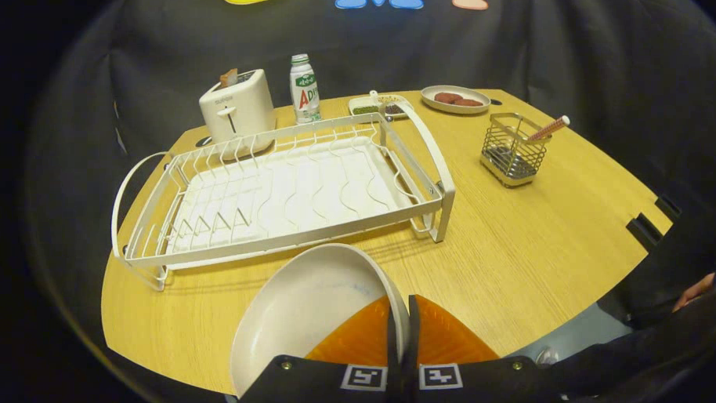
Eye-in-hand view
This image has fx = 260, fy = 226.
> distance camera the surface at <297, 270>
0.218 m
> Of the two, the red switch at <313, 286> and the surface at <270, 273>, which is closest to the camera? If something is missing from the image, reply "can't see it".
can't see it
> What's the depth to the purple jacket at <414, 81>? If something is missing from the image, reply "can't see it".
can't see it
> Who's closer to the camera, the surface at <452, 255> or the surface at <439, 353>?
the surface at <439, 353>
